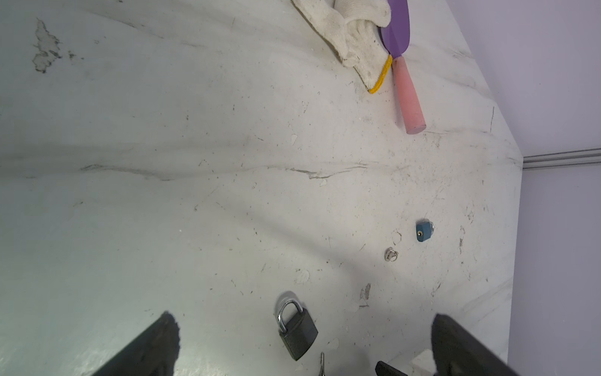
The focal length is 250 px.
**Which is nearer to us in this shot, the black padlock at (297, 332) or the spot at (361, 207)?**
The black padlock at (297, 332)

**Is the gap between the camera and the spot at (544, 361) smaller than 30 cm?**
No

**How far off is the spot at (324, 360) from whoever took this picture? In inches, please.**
10.6 in

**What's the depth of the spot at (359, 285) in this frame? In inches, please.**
11.9 in

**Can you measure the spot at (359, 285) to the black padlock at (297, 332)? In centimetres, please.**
10.2 cm

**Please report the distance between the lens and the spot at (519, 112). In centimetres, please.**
65.3 cm

